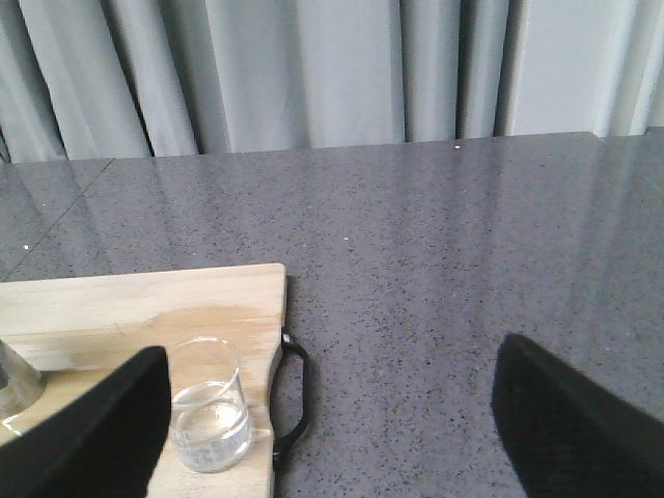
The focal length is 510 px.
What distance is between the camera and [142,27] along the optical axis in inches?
24.90

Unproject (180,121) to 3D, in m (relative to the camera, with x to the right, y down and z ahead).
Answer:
(-0.213, -0.159, 0.697)

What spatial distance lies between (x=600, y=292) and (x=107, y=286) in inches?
16.24

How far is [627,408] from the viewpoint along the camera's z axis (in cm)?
8.3

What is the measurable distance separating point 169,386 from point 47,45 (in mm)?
674

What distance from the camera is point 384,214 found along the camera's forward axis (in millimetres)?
551

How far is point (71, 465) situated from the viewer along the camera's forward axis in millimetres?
75

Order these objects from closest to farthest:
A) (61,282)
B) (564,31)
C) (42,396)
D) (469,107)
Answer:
(42,396) → (61,282) → (564,31) → (469,107)

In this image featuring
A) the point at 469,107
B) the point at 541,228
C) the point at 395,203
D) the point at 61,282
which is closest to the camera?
the point at 61,282

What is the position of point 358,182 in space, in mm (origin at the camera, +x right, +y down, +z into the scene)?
(27, -69, 620)

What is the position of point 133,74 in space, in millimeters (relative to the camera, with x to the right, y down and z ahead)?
(-270, -218, 681)

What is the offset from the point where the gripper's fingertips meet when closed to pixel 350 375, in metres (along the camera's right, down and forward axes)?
(0.009, 0.065, 0.242)

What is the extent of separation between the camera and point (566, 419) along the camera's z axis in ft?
0.289

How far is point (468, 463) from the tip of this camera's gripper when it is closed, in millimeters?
220

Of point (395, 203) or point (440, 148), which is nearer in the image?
point (395, 203)

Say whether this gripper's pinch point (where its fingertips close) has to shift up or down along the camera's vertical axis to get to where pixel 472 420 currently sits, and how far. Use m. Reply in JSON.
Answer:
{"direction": "down", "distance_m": 0.083}

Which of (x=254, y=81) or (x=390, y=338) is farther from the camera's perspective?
(x=254, y=81)

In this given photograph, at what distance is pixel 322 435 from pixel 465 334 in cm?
13.6

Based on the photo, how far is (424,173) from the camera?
0.628 meters

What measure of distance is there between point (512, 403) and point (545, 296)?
0.337 meters

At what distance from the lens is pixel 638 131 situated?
0.685 meters

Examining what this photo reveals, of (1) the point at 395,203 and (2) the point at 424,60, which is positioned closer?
(1) the point at 395,203

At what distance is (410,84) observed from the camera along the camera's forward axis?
684 millimetres

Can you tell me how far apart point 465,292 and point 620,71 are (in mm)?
421

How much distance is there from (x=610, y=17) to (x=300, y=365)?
569 mm

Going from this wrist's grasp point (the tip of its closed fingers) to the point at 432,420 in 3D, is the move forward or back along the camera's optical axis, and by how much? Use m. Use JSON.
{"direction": "forward", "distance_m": 0.207}

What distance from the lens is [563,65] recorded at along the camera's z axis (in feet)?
2.160
